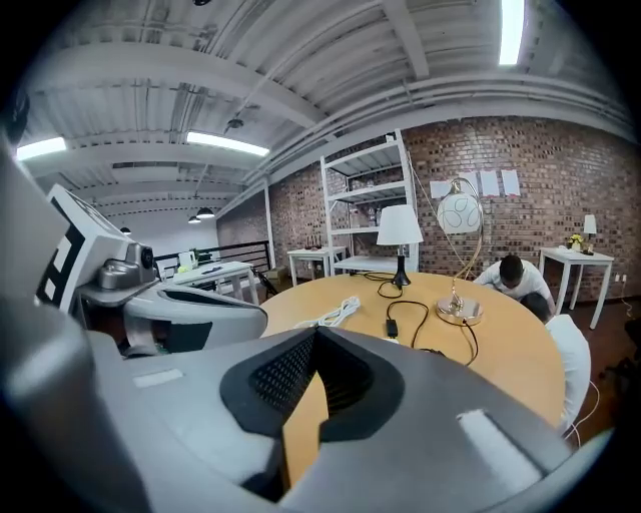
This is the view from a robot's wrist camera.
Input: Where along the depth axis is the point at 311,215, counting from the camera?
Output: Around 276.2 cm.
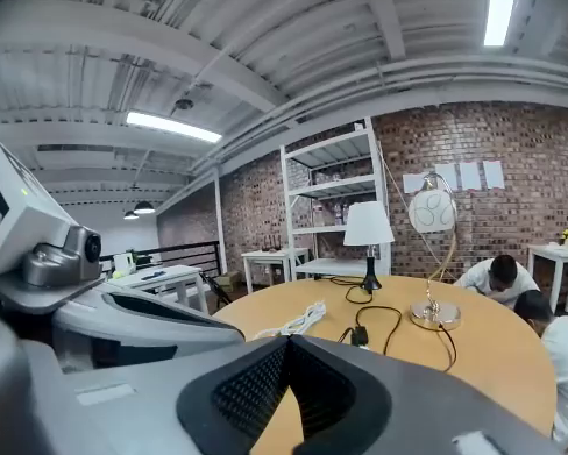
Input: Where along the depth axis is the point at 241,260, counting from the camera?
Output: Around 333.6 cm.
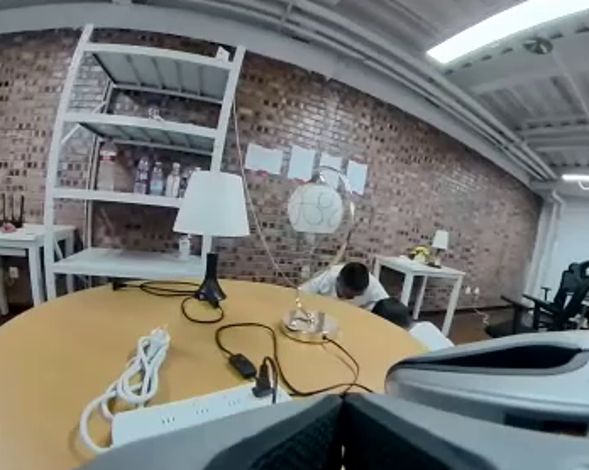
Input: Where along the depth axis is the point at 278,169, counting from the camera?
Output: Around 224.5 cm.
